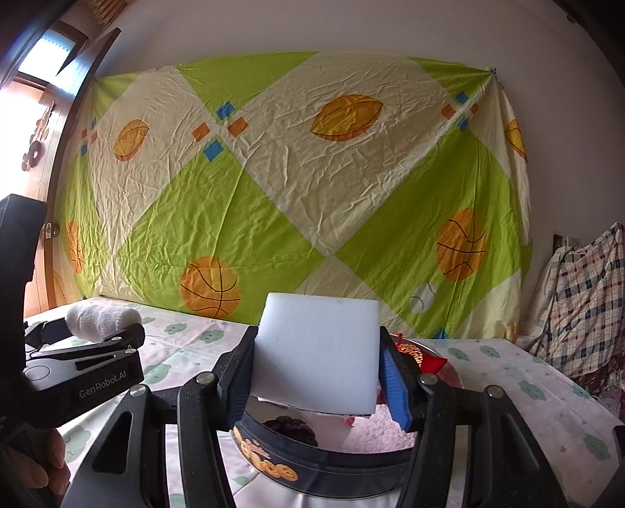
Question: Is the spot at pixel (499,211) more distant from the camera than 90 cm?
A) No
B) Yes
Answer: A

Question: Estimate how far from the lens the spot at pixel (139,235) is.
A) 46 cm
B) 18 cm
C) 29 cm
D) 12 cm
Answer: A

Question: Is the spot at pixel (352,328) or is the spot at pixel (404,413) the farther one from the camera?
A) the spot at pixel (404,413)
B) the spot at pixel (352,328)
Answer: B

